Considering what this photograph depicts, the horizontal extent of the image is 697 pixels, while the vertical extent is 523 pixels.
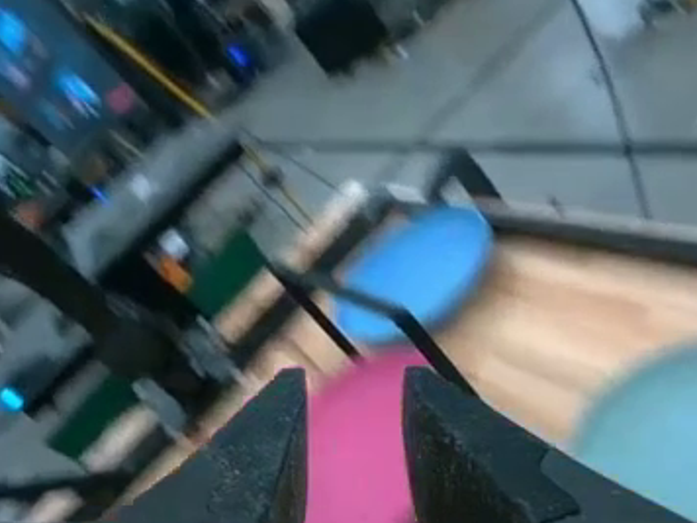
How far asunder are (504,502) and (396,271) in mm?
691

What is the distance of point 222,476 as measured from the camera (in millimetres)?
67

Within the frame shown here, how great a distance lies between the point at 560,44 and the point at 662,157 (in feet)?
4.080

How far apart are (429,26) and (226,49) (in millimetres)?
1470

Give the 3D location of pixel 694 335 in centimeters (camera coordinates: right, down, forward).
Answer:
(24.8, 5.4, 47.3)

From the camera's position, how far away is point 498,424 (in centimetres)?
8.4

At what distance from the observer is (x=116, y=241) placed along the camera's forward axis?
4.052 feet

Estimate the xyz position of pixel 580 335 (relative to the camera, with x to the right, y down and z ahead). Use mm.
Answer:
(190, 62, 536)

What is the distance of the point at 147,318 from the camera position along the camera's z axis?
770 mm

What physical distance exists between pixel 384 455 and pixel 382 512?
49 millimetres

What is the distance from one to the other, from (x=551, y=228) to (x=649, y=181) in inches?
62.91

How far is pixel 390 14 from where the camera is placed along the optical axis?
4593mm

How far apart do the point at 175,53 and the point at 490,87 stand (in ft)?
7.895

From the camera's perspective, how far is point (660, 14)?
2805 mm

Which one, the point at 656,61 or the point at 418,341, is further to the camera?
the point at 656,61

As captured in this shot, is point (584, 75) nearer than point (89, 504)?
No

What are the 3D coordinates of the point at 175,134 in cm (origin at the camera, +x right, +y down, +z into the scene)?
(-45.4, -33.0, 163.6)

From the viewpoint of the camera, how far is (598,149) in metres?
2.331

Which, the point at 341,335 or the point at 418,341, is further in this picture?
the point at 341,335

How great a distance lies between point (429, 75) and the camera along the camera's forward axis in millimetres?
3764

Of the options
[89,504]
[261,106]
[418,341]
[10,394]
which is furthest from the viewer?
[261,106]

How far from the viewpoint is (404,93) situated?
12.434 ft

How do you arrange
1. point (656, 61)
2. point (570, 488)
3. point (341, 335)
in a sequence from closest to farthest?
point (570, 488)
point (341, 335)
point (656, 61)
